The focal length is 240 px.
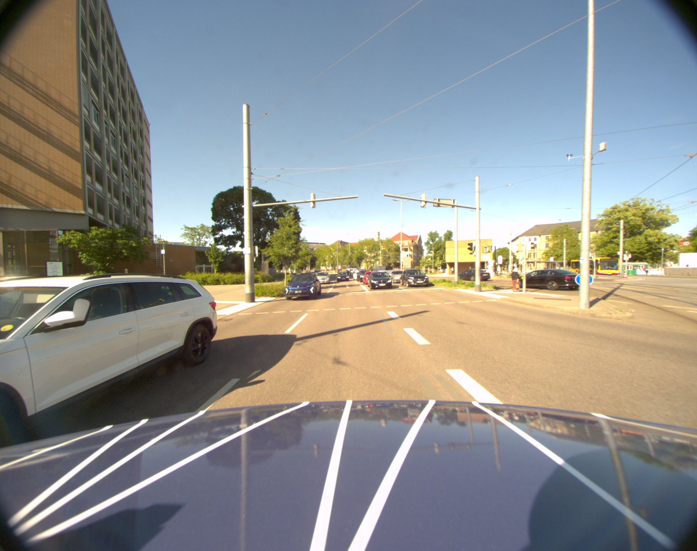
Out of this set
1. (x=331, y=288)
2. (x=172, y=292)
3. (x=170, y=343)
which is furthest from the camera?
(x=331, y=288)

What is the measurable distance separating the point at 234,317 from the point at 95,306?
7.83 m

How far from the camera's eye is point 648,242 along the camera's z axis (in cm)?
6548

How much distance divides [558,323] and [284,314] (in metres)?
9.55

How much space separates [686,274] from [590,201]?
5151cm

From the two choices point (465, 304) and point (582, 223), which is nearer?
point (582, 223)

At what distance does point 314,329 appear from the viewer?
7663 mm

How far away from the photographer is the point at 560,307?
904cm

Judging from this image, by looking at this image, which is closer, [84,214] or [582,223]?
[582,223]

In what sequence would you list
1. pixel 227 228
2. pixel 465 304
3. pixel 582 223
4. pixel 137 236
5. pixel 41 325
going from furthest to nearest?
pixel 227 228, pixel 137 236, pixel 465 304, pixel 582 223, pixel 41 325

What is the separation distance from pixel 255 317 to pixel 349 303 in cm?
480

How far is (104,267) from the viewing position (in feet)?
83.9

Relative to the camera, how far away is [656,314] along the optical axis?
823cm

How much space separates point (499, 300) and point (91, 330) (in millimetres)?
13856

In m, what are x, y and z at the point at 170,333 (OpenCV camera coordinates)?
(-2.78, 0.86, 3.79)

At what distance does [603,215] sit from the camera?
7331 centimetres

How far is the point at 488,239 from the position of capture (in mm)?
50808

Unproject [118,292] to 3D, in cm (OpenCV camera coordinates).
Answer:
(-312, 18, 330)

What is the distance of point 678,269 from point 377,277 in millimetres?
50779

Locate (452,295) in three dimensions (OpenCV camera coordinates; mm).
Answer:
(6242, 1065, 14870)

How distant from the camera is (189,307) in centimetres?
450

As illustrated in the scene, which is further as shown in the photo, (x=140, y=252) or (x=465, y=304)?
(x=140, y=252)

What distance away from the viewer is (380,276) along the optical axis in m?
23.1
